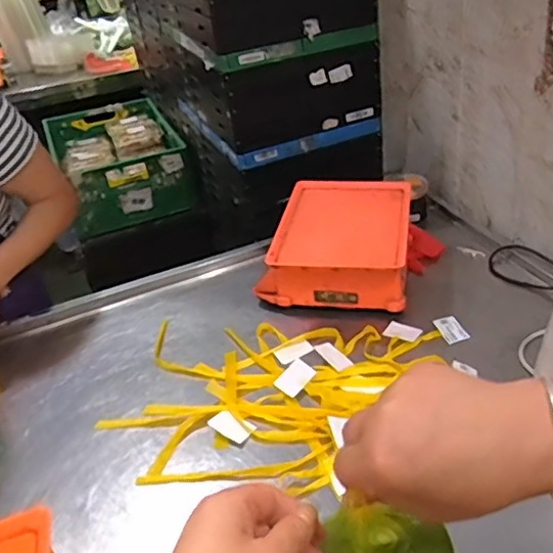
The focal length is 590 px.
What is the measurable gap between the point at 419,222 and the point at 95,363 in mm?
680

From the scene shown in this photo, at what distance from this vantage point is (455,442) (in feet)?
0.926

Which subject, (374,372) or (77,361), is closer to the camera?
(374,372)

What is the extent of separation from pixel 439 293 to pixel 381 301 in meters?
0.113

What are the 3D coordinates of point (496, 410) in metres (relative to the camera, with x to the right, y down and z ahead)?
(0.111, 0.068, 0.292)

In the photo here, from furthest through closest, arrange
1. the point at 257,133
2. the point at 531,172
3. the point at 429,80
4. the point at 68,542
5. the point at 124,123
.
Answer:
the point at 124,123 → the point at 257,133 → the point at 429,80 → the point at 531,172 → the point at 68,542

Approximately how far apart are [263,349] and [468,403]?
0.718 m

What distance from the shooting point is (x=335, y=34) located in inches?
52.20

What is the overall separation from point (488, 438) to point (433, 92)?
41.87 inches

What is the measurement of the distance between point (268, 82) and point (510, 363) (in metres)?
0.814

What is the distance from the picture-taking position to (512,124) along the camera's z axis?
40.04 inches

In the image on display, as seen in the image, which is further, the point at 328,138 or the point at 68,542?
the point at 328,138

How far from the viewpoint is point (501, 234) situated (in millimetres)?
1131

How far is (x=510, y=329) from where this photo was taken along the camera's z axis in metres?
0.943

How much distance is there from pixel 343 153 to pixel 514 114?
550 millimetres

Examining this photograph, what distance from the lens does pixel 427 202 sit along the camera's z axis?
1.239 metres

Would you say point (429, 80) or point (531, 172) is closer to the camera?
point (531, 172)

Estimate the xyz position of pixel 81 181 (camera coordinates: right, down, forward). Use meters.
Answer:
(-0.570, -0.283, 1.813)

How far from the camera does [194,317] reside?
3.661 ft

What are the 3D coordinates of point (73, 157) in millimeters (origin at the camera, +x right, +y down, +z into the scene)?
(-713, -423, 2176)

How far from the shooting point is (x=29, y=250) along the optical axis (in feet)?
3.734

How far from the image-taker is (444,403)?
295 mm

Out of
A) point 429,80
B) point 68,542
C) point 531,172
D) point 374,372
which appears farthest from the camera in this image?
point 429,80
